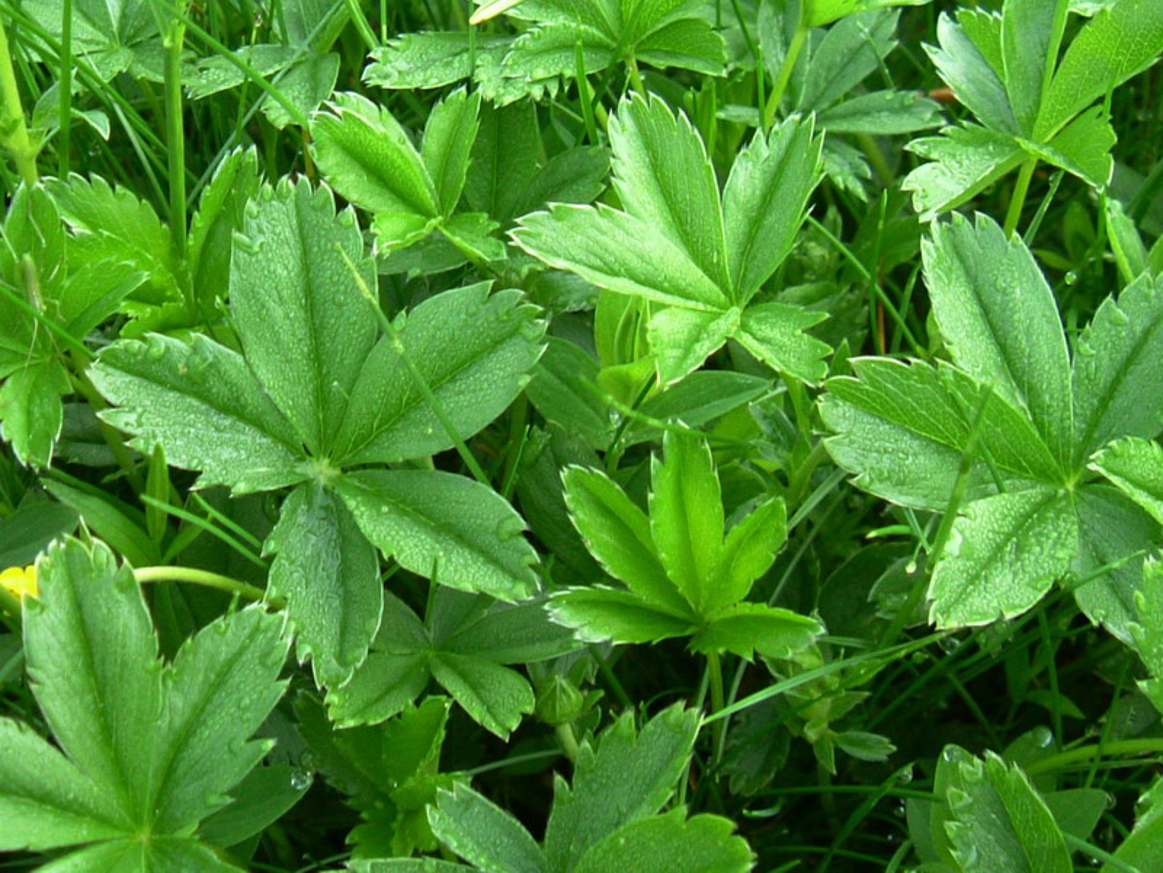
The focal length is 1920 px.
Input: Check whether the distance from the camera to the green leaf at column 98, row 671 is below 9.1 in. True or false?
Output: true
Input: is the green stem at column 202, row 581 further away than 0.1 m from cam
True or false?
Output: true
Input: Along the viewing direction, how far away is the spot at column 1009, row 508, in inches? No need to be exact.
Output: I'd say 7 in.
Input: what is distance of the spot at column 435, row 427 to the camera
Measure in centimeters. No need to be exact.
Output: Roughly 18 cm from the viewpoint.
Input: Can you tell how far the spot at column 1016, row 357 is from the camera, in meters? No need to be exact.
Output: About 0.19 m.
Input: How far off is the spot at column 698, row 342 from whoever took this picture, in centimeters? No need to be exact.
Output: Somewhere near 18 cm.
